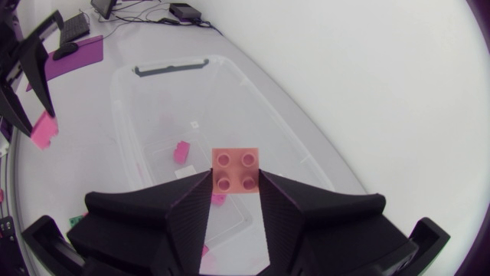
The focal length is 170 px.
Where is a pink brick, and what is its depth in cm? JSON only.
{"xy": [235, 161], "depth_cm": 10.8}
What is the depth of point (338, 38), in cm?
40.5
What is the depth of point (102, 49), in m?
0.447
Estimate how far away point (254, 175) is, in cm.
10.6
